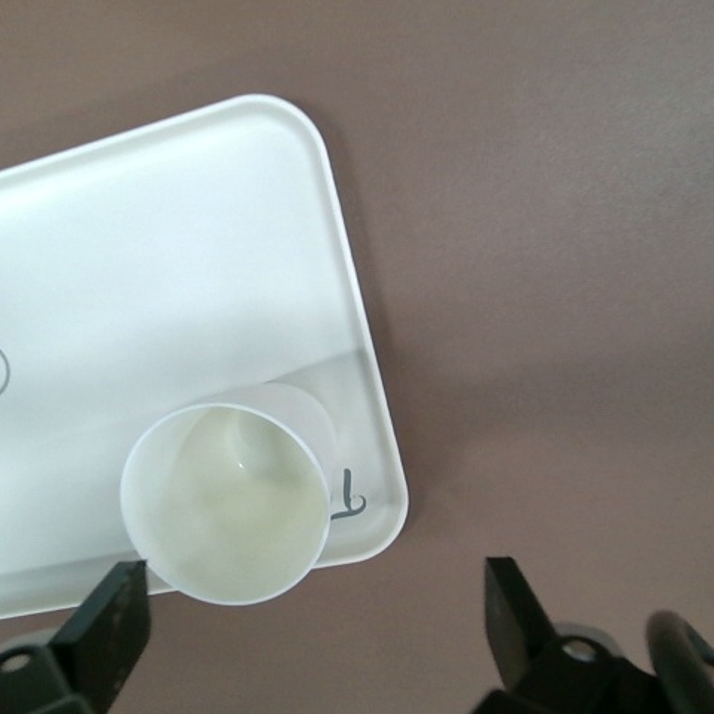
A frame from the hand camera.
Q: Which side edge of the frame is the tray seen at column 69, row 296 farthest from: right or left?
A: right
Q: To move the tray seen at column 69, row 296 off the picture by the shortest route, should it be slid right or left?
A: left
